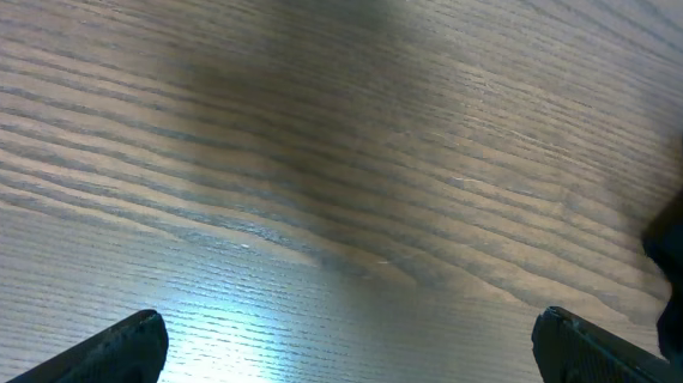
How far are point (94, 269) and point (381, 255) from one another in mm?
154

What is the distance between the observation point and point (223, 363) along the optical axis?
0.696 feet

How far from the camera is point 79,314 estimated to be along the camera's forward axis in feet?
0.655

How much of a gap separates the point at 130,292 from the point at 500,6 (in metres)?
0.280

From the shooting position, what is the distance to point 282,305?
21.9 cm

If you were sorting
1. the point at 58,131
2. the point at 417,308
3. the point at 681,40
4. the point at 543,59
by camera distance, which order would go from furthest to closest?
the point at 681,40 > the point at 543,59 > the point at 417,308 > the point at 58,131

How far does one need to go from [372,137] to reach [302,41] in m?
0.068

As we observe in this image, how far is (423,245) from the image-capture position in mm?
236

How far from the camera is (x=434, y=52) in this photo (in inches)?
9.46

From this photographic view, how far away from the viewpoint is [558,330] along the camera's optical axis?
0.084 meters

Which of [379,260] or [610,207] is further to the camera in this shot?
[610,207]

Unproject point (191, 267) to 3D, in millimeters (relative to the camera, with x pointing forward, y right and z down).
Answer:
(210, -80, 41)

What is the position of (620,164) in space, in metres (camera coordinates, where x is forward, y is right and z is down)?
(0.265, 0.195, -0.019)

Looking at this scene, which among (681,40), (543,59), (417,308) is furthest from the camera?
(681,40)

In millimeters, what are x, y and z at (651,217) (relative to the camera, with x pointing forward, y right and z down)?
(269, 222, 18)

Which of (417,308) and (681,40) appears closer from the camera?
(417,308)

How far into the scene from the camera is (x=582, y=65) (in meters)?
0.261

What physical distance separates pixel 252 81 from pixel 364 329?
156mm

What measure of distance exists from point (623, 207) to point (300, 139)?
0.751ft

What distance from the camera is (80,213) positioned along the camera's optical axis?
20.1 cm

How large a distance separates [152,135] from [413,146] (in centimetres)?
14.7

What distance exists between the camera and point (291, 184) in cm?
22.2

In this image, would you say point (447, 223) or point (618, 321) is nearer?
point (447, 223)
